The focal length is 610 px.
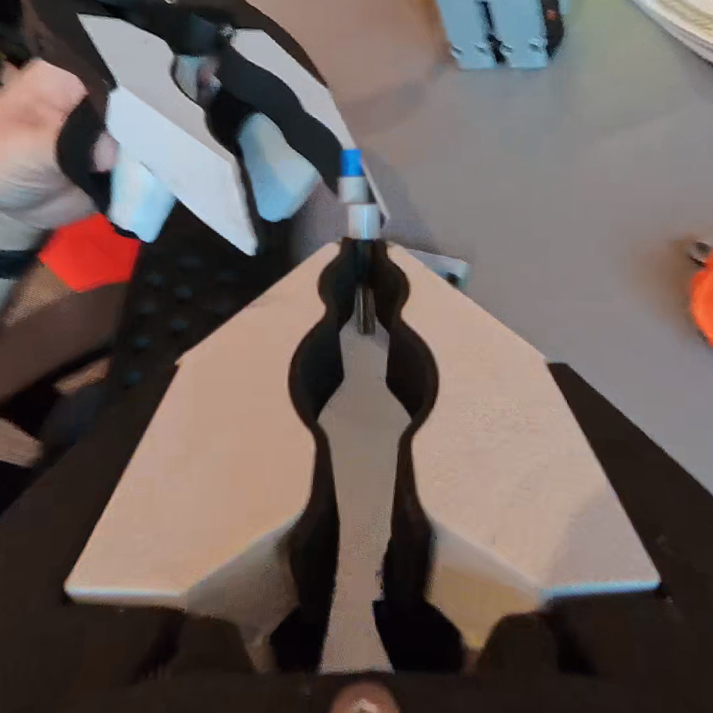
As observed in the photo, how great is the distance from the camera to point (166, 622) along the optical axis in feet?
0.21

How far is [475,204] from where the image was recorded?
11.30 inches

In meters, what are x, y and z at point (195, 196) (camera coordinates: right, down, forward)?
(-0.047, -0.048, 0.175)

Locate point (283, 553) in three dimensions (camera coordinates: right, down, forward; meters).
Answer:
(-0.008, 0.022, 0.072)

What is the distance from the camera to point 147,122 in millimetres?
177

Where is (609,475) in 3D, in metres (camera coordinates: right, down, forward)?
(0.032, 0.014, 0.078)

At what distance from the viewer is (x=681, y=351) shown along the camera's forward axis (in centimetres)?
20.7

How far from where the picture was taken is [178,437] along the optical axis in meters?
0.09

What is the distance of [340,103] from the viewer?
1.276ft

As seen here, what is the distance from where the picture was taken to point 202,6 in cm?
22.4

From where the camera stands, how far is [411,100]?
358 millimetres

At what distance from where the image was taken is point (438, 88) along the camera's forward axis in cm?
35.4
